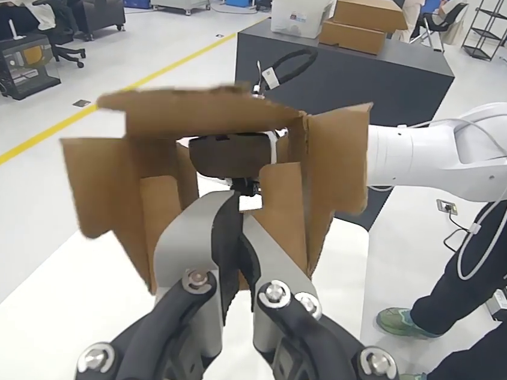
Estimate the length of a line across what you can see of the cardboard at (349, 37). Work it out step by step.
Real span ≈ 21.2 cm
Edges: (321, 30), (382, 45)
Apparent span = √((382 - 321)² + (45 - 30)²) = 63 px
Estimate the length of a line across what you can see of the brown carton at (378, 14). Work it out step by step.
Real span ≈ 22.7 cm
Edges: (336, 5), (405, 20)
Apparent span = √((405 - 336)² + (20 - 5)²) = 71 px
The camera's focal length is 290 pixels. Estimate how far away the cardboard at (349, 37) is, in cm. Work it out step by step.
Distance from the camera = focal length × real span / apparent span = 290 × 21.2 / 63 = 97.6 cm
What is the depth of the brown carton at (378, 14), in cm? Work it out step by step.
Distance from the camera = focal length × real span / apparent span = 290 × 22.7 / 71 = 92.7 cm
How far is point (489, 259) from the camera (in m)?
0.735
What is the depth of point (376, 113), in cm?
100.5
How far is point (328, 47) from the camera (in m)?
0.974
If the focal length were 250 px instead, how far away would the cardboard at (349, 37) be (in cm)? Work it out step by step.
Distance from the camera = focal length × real span / apparent span = 250 × 21.2 / 63 = 84.1 cm
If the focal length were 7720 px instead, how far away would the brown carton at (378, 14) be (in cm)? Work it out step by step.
Distance from the camera = focal length × real span / apparent span = 7720 × 22.7 / 71 = 2468.2 cm
